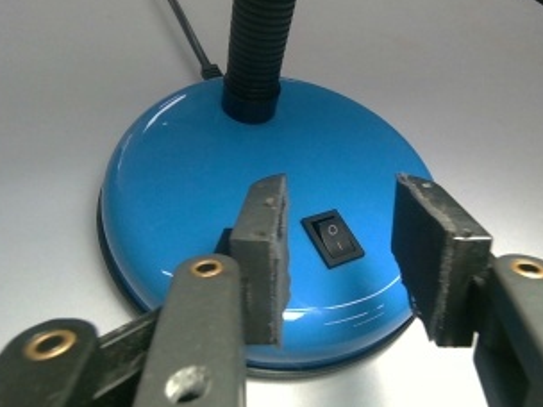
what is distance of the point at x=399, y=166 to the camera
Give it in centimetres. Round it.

16 centimetres

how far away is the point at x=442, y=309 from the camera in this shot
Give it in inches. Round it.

3 inches

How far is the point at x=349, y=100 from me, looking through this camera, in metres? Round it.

0.19 metres

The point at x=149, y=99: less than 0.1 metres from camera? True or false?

False

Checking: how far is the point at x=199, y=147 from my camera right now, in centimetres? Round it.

15 centimetres

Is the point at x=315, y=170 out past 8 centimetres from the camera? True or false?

True

